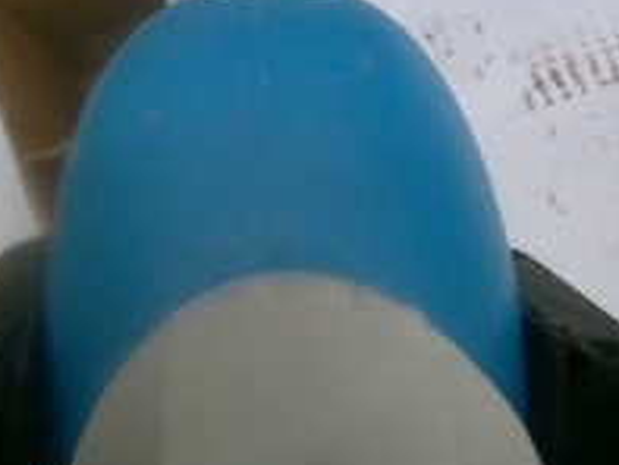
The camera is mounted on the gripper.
What's the distance to the point at (444, 29) from the camera position? -> 49.1cm.
Estimate the true distance between the point at (617, 133) and the point at (64, 36). -> 37.9cm.
distance from the point at (26, 230) to the point at (4, 381)? -> 47.9cm.
